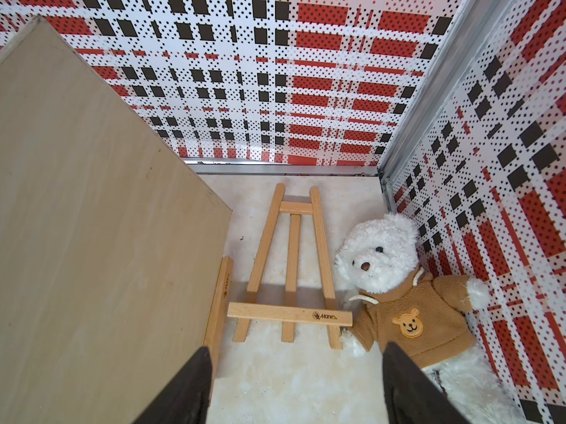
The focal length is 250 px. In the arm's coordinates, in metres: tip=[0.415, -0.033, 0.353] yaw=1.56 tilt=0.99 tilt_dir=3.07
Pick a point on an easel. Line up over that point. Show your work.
Easel: at (246, 310)
Spot straight below the gripper: (273, 374)
Error right in the picture ≈ -0.045 m
Error up in the picture ≈ 0.078 m
Picture right, in the arm's axes = (cos(yaw), sin(yaw)) = (cos(1.56), sin(1.56)) = (0.011, 1.000)
Picture up, in the arm's axes = (-sin(yaw), cos(yaw)) = (-1.000, 0.011)
Move = error right × picture right + error up × picture up = -0.045 × (0.011, 1.000) + 0.078 × (-1.000, 0.011) = (-0.078, -0.044) m
Goal = tip + move = (0.415, -0.033) + (-0.078, -0.044) = (0.337, -0.077) m
Distance to move = √((-0.078)² + (-0.044)²) = 0.090 m
Lined up before the move (within 0.02 m)? 0.090 ≥ 0.02, so no
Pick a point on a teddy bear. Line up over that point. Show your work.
Teddy bear: at (411, 307)
Spot straight below the gripper: (273, 374)
Error right in the picture ≈ 0.192 m
Error up in the picture ≈ 0.079 m
Picture right, in the arm's axes = (cos(yaw), sin(yaw)) = (cos(1.56), sin(1.56)) = (0.011, 1.000)
Picture up, in the arm's axes = (-sin(yaw), cos(yaw)) = (-1.000, 0.011)
Move = error right × picture right + error up × picture up = 0.192 × (0.011, 1.000) + 0.079 × (-1.000, 0.011) = (-0.077, 0.193) m
Goal = tip + move = (0.415, -0.033) + (-0.077, 0.193) = (0.338, 0.160) m
Distance to move = √((-0.077)² + 0.193²) = 0.208 m
Lined up before the move (within 0.02 m)? 0.208 ≥ 0.02, so no
